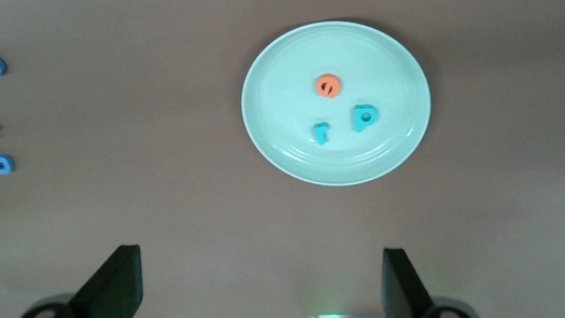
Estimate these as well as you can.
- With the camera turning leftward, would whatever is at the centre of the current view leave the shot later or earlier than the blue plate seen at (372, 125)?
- later
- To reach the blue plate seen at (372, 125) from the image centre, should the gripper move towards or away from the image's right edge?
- towards
